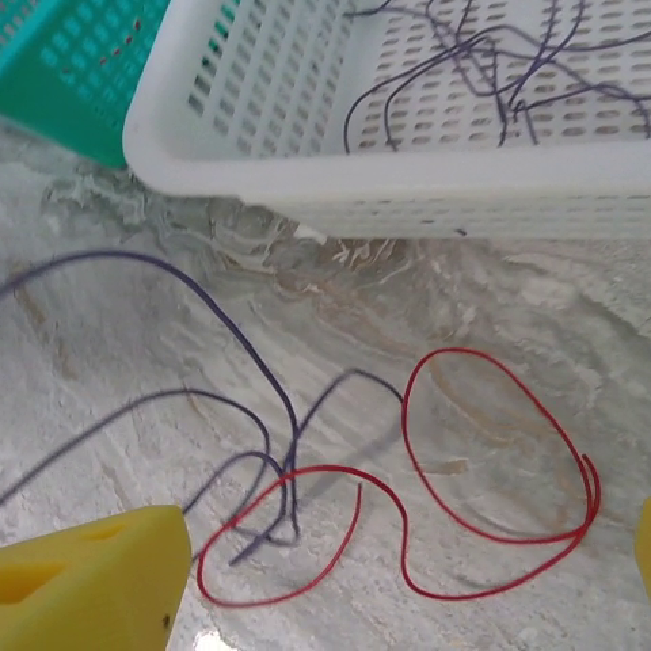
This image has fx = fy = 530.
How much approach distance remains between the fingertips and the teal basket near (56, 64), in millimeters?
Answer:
about 238 millimeters
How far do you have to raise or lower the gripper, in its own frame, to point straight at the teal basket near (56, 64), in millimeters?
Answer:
up by 79 millimeters
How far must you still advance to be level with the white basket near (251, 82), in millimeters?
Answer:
about 203 millimeters
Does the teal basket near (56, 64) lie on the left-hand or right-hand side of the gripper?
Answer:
left
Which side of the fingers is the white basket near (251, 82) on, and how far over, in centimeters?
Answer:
left by 7.3 centimeters
